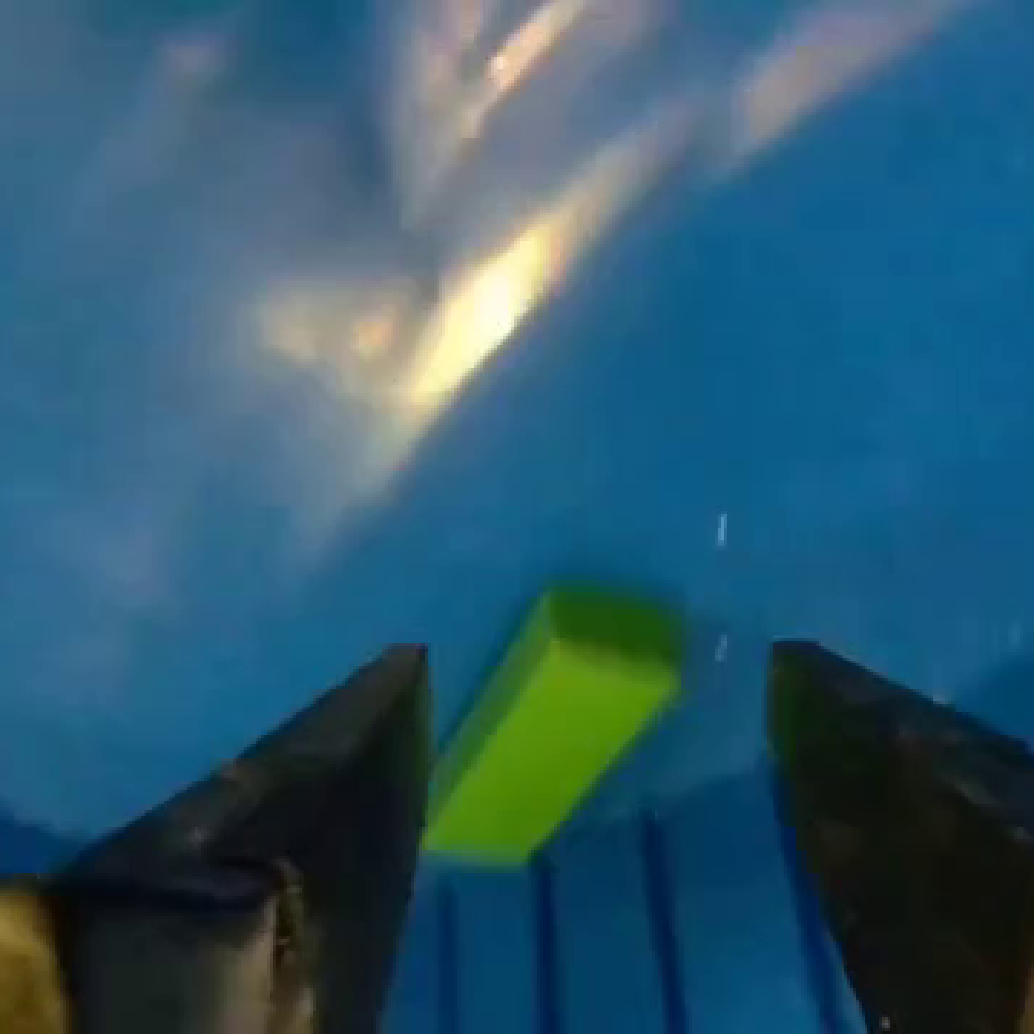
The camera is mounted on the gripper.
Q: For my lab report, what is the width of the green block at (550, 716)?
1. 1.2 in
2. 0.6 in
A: 1
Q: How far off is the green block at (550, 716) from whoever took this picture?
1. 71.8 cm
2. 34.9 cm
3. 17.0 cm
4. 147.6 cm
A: 3
